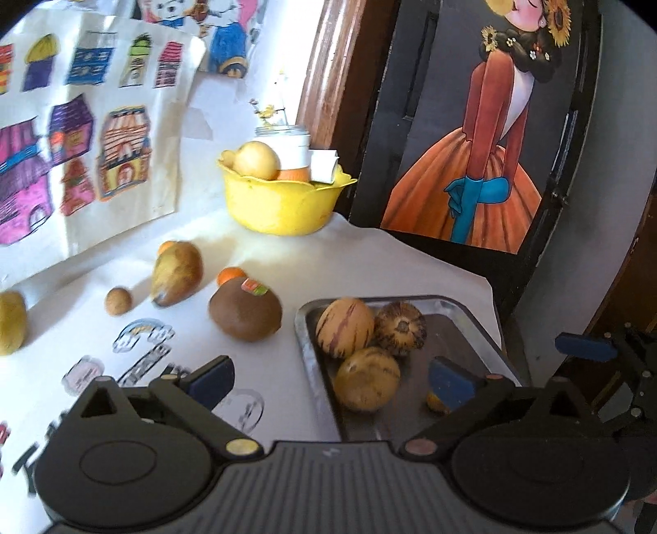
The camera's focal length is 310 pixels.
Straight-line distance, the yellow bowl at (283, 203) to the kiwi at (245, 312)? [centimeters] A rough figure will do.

20 centimeters

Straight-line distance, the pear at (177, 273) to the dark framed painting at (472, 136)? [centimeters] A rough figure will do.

82 centimeters

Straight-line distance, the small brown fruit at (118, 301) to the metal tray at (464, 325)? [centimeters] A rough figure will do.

36 centimeters

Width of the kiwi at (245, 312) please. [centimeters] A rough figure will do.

6 centimeters

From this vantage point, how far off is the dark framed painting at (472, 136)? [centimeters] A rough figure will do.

72 centimeters

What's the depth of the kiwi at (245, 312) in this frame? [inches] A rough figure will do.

9 inches

